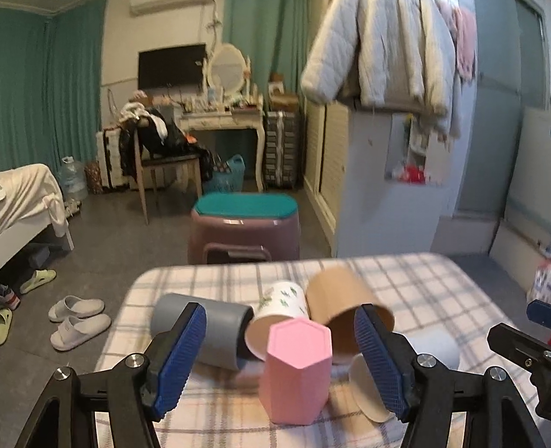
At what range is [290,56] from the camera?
89.24 inches

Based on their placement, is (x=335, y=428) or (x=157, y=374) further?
(x=335, y=428)

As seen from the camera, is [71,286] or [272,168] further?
[272,168]

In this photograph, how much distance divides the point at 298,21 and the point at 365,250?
227.5 cm

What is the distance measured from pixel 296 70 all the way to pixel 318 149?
3.422ft

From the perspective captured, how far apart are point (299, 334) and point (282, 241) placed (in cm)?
56.3

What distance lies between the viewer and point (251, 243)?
735 millimetres

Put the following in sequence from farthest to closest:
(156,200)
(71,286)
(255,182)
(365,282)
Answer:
(255,182) > (156,200) > (71,286) > (365,282)

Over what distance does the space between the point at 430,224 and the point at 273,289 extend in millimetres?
1346

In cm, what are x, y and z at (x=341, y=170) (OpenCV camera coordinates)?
(35.3, -29.0, 140.3)

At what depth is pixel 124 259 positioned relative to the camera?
1344mm

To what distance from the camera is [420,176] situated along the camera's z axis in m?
1.261

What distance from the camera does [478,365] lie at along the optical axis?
9.10 inches

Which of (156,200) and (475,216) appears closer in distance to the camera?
(475,216)

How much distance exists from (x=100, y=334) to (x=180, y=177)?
2.027 m

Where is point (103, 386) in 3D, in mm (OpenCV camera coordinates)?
(-55, 50, 60)

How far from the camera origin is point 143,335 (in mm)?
289

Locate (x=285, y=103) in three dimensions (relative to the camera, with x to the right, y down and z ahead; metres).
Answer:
(0.081, -1.042, 2.149)

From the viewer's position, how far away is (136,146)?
1.531 metres

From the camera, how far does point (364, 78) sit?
0.828 m

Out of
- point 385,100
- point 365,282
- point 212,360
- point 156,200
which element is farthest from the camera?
point 156,200

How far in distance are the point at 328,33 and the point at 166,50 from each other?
2.212 meters

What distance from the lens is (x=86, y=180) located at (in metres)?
2.355
